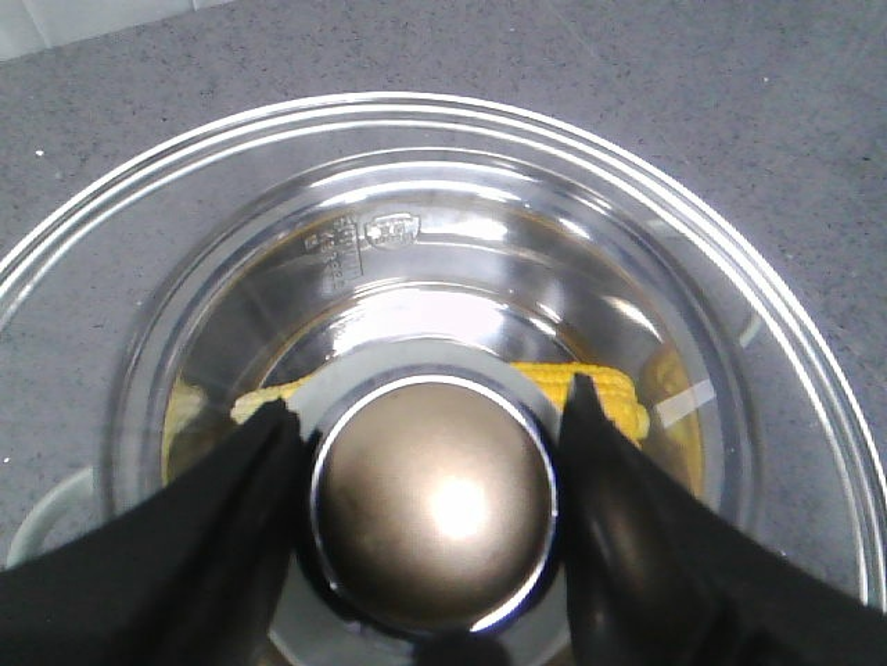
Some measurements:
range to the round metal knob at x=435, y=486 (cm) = 11
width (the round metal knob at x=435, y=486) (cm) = 4
